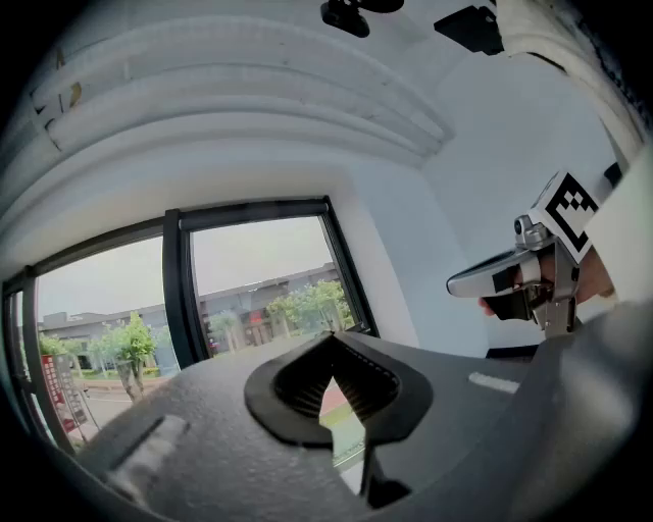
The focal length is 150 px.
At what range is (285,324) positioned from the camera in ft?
2.348

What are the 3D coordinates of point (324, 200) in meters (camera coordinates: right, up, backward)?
(-0.014, 0.386, -0.967)

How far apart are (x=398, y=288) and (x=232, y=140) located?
97.4 cm

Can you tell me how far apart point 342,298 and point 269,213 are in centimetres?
62.6

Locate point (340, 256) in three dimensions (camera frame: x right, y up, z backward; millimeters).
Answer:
(76, 16, -879)

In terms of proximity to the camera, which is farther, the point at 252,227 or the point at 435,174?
the point at 435,174

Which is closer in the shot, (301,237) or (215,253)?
(215,253)

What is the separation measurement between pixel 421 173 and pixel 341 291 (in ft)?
4.385

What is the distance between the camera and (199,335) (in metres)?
0.495

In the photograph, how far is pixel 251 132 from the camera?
525 mm

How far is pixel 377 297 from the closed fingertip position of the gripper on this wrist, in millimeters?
694

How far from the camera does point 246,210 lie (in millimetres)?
729

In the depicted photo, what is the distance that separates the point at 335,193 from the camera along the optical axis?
35.37 inches

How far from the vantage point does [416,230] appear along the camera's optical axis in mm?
804

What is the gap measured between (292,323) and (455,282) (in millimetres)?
738

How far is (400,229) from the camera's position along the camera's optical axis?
2.423 ft

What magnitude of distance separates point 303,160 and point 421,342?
38.31 inches

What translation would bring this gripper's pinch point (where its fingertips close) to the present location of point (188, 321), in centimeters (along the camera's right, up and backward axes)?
(-58.4, -20.7, -37.4)

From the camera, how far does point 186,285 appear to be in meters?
0.524

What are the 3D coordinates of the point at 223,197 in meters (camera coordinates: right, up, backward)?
(-0.524, 0.316, -0.667)

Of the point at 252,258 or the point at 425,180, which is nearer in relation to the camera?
the point at 252,258

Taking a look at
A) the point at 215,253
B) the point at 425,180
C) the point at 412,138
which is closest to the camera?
the point at 215,253

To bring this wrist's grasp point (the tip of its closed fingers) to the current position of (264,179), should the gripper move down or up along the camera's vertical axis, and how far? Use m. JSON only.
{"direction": "up", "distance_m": 0.441}

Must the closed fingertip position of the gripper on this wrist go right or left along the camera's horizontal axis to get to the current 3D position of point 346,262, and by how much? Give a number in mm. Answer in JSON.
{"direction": "right", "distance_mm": 103}

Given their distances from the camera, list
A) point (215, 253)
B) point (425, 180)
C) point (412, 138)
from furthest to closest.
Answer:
1. point (425, 180)
2. point (412, 138)
3. point (215, 253)

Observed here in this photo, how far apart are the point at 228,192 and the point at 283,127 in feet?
1.335

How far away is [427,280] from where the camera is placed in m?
0.695
